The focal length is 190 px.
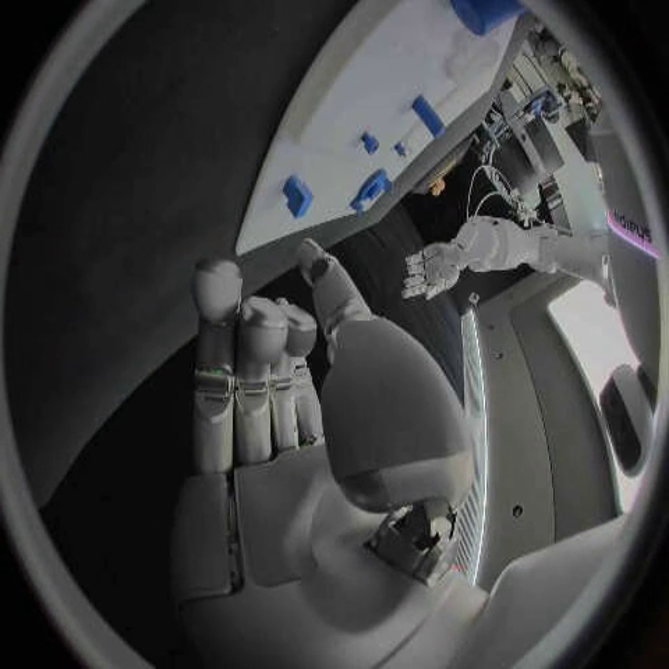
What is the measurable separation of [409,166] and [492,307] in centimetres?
308.3

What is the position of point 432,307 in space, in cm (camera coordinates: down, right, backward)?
(-23.2, 110.4, -181.7)

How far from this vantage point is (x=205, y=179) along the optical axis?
89mm

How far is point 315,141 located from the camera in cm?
10.5

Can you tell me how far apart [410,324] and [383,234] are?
73.2 cm

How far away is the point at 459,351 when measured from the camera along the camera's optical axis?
2041 mm

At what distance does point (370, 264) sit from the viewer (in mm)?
1277

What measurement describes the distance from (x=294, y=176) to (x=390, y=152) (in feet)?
0.63

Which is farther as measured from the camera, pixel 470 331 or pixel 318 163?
pixel 470 331

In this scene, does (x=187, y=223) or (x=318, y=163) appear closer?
(x=187, y=223)

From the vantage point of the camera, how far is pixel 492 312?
223.9 centimetres

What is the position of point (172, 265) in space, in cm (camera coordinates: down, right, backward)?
(-4.4, -12.6, -11.5)

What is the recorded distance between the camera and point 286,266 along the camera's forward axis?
35.2cm

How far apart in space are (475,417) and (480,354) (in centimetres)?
85.7

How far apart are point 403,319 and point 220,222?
1342 millimetres

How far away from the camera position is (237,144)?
8.7 cm

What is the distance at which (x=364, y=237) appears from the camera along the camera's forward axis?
4.455 ft

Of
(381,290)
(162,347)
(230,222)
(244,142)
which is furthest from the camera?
(381,290)

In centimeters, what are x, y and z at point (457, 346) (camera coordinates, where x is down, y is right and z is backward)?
(12.3, 164.4, -206.7)

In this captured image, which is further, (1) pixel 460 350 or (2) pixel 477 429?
(1) pixel 460 350

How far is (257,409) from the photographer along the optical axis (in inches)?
3.31

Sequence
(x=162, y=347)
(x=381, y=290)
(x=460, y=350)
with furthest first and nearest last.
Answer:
(x=460, y=350) > (x=381, y=290) > (x=162, y=347)

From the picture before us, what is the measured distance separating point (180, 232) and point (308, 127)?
0.10m
